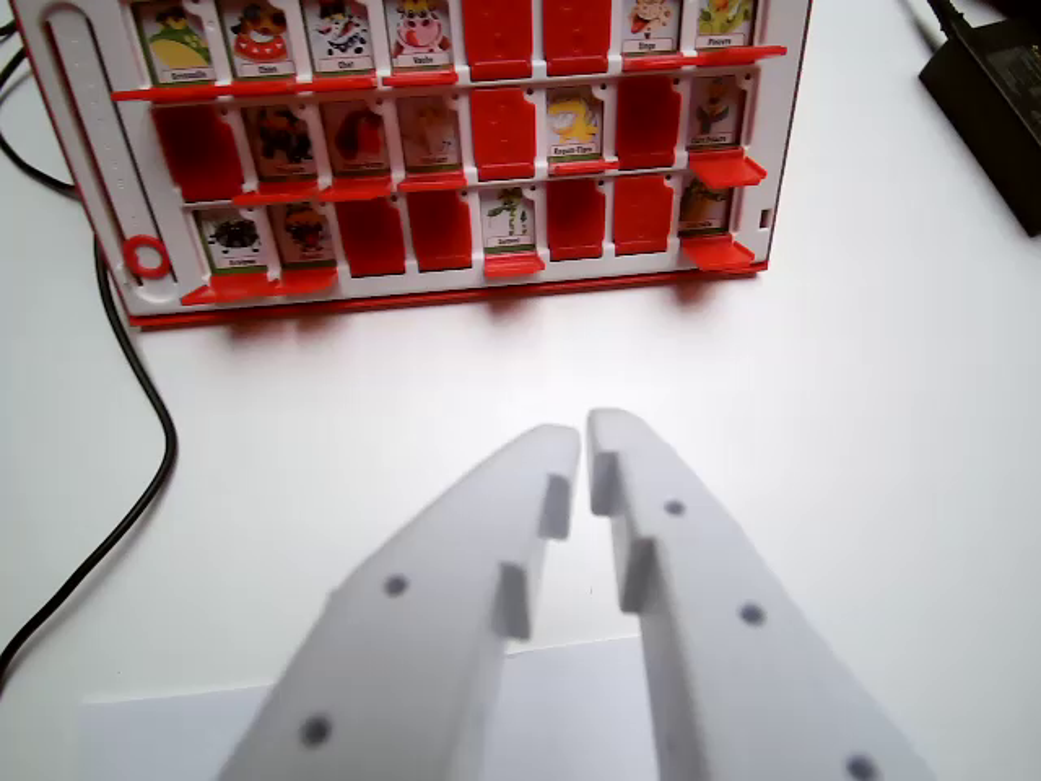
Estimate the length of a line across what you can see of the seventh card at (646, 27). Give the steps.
Physical size ≈ 2.3 cm
Edge pixels: (623, 27), (679, 27)
Size in pixels = 679 − 623 = 56 px
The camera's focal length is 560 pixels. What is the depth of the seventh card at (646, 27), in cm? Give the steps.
Distance = focal length × physical size ÷ size in pixels = 560 × 2.3 ÷ 56 = 23.0 cm
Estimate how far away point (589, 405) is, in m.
0.260
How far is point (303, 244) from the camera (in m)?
0.261
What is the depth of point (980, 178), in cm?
31.4
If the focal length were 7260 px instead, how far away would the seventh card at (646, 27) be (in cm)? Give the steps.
Distance = focal length × physical size ÷ size in pixels = 7260 × 2.3 ÷ 56 = 298.2 cm
